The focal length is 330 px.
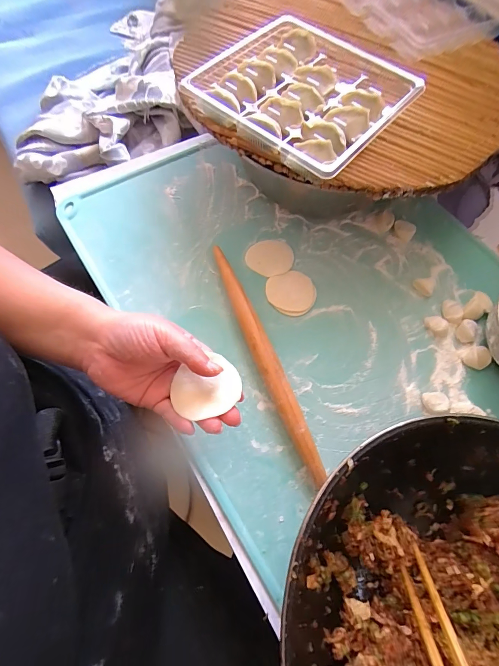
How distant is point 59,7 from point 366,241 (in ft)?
3.766

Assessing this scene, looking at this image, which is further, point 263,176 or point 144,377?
point 263,176

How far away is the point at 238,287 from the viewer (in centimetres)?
40.2

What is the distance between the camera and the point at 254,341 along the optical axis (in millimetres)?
378

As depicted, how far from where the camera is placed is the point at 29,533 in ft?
0.582

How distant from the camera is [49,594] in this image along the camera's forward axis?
0.171 metres

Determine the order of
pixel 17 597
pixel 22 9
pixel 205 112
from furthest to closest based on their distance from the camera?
pixel 22 9, pixel 205 112, pixel 17 597

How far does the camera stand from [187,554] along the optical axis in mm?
369

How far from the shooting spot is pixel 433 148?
1.242 feet

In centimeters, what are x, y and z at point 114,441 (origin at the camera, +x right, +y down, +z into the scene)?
(-12.9, 10.3, 31.6)

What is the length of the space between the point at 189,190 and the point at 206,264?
0.138 m

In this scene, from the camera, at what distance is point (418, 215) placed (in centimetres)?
49.3

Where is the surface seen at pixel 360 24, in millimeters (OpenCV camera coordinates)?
(166, -462, 495)

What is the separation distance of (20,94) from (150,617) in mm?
1115

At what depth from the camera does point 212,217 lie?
0.478m

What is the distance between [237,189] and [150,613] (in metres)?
0.509

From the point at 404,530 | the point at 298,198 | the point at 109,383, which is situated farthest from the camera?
the point at 298,198

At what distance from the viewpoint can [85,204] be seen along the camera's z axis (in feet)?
1.572

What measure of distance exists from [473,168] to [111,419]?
47.9 cm

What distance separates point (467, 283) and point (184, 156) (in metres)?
0.459

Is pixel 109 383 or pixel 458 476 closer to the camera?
pixel 109 383

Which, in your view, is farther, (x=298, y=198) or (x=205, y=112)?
(x=298, y=198)

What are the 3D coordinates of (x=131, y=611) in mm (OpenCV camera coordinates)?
(-97, 229, 272)
